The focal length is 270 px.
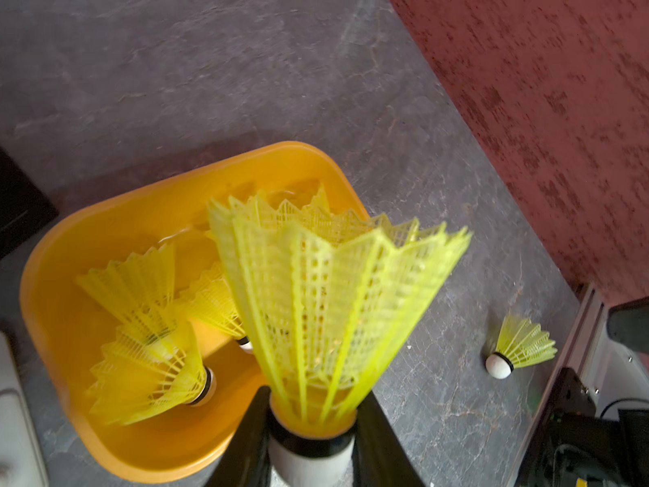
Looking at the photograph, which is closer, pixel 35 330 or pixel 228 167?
pixel 35 330

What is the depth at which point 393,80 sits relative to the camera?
0.475 metres

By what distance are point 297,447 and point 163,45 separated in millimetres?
381

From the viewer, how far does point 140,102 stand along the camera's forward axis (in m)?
0.265

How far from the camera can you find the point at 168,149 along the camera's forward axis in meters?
0.264

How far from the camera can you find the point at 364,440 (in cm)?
7.0

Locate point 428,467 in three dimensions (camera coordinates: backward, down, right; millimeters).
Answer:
(-292, 219, 108)

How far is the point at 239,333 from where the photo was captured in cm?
21.9

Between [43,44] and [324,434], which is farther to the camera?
[43,44]

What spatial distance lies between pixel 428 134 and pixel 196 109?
14.40 inches

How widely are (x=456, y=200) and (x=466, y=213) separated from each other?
2.6cm

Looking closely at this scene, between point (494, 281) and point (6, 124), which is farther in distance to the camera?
point (494, 281)

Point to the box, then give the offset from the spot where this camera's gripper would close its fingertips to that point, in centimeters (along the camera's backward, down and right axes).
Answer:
(52, 270), offset (-5.8, -3.5, -15.6)

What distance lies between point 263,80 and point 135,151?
0.589 ft

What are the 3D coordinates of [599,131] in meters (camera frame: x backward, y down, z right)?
(-0.470, -0.172, 0.451)

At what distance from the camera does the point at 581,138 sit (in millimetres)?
488

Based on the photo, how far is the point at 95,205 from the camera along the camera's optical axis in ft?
0.544

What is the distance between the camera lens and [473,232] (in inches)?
17.72
